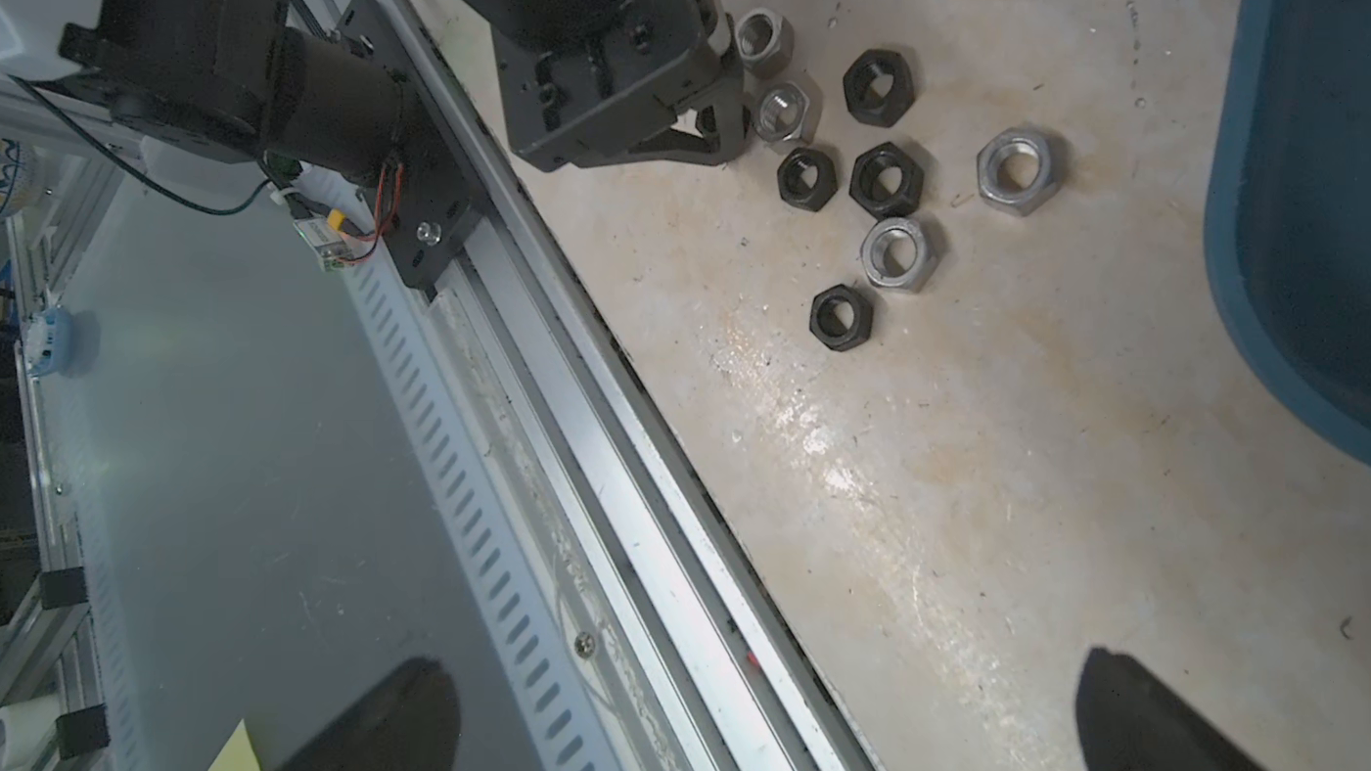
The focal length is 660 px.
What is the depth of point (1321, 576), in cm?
17.4
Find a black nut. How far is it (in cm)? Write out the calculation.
Pixel: (876, 106)
Endpoints: (878, 49), (878, 125)
Size in the image = 125 - 49 = 76 px
True size ≈ 2.7 cm
Depth = focal length * true size / size in the image = 660 * 2.7 / 76 = 23.4 cm
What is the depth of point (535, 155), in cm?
18.9
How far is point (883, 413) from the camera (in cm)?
24.0
